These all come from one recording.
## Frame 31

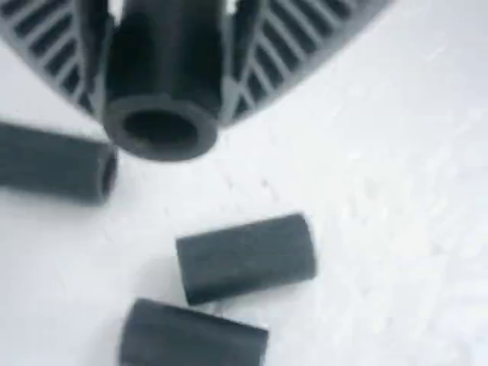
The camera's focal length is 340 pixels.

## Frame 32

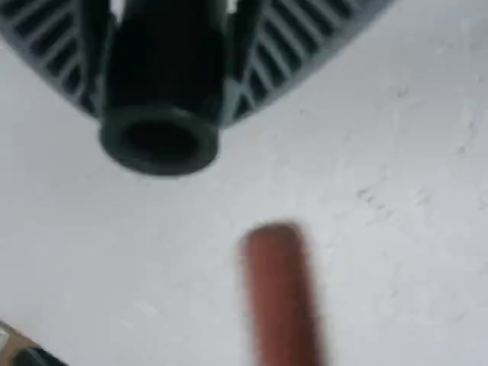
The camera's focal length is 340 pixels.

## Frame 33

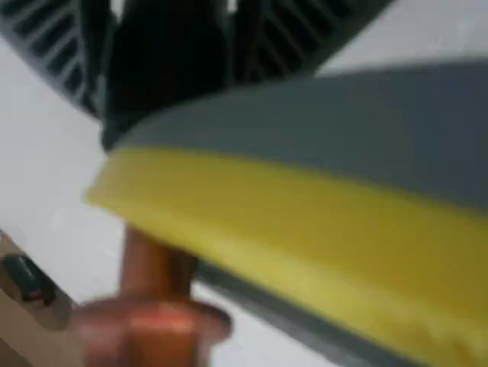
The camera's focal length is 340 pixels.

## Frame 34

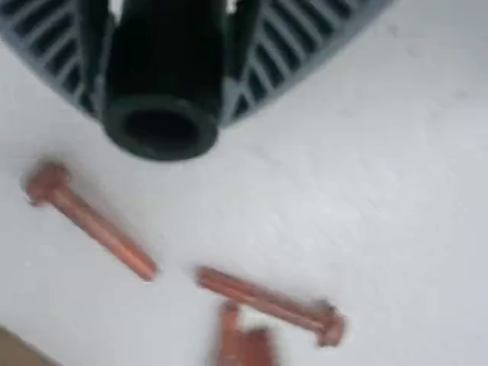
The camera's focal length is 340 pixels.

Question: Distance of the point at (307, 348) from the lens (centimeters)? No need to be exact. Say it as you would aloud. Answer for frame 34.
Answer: Twenty centimetres

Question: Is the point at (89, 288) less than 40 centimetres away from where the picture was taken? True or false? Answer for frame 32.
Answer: True

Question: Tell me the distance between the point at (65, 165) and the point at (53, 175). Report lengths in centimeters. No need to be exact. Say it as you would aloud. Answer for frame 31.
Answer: One centimetre

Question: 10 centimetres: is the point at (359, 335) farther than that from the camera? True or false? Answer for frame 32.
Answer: True

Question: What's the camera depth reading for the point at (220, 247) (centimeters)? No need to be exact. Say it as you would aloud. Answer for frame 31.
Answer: Nineteen centimetres

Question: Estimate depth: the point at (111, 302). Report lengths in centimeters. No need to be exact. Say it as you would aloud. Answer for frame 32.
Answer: Twenty-one centimetres

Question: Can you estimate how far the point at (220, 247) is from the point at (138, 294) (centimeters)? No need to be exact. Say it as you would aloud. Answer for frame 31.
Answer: Eight centimetres

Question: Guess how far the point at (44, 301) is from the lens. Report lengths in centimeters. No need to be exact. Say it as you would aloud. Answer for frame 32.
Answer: Twenty-two centimetres

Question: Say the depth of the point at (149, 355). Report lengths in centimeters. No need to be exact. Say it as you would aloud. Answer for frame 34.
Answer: Twenty centimetres

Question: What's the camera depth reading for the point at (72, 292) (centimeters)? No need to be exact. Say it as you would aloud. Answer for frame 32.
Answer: Twenty-two centimetres

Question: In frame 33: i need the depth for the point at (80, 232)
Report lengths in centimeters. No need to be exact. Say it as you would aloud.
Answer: Twenty-five centimetres

